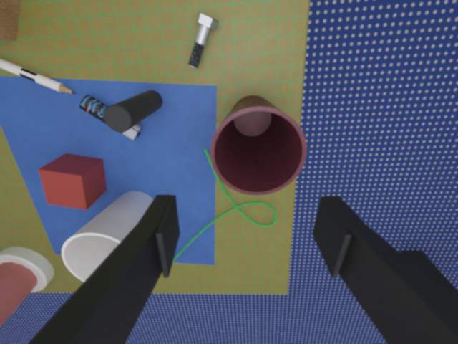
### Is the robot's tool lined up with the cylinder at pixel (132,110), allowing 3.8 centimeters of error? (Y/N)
N.

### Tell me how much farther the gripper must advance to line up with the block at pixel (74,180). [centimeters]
Approx. 13.5 centimeters.

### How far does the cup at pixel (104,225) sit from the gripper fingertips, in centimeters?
Approx. 18.9 centimeters.

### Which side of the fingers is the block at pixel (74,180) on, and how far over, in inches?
Left: 7.1 inches.

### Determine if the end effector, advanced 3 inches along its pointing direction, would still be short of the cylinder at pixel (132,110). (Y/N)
Y.

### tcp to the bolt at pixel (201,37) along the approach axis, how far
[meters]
Approx. 0.160 meters.

